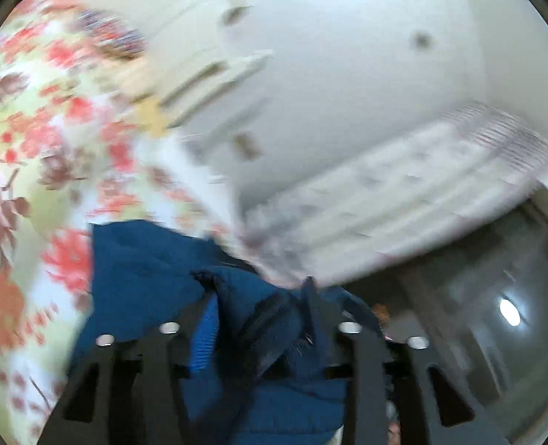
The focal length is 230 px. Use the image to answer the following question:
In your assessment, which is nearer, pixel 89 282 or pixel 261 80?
pixel 89 282

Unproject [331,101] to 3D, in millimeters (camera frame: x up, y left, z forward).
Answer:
(648, -307, 1070)

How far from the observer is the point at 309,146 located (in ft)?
4.026

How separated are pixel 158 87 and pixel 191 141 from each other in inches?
13.12

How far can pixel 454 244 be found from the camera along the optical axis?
40.19 inches

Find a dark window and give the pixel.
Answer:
(494,298)

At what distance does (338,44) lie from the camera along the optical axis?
855 millimetres

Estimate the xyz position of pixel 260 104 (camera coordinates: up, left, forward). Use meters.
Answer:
(0.583, 0.068, 1.023)

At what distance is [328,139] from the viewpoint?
1219 mm

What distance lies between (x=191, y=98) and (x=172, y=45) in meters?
0.290

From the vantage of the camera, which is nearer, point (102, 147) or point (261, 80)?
point (102, 147)

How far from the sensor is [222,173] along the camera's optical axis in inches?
47.71

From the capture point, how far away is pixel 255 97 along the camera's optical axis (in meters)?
0.993

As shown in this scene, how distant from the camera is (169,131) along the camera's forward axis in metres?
0.868

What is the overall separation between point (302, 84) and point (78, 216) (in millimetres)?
1113

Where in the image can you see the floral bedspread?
(22, 140)

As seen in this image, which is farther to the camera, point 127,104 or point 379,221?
point 379,221

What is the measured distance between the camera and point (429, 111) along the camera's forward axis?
110.6 cm

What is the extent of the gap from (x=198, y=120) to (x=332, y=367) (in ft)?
3.806

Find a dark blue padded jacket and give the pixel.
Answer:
(144, 265)
